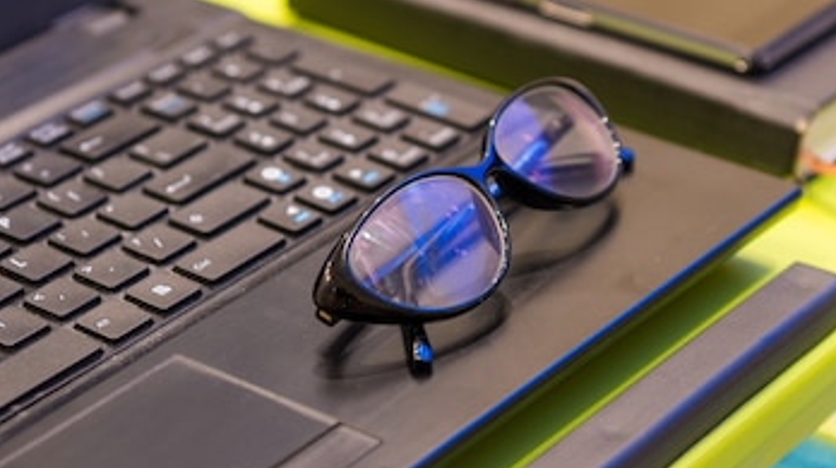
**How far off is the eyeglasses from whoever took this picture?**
Roughly 27.7 inches.

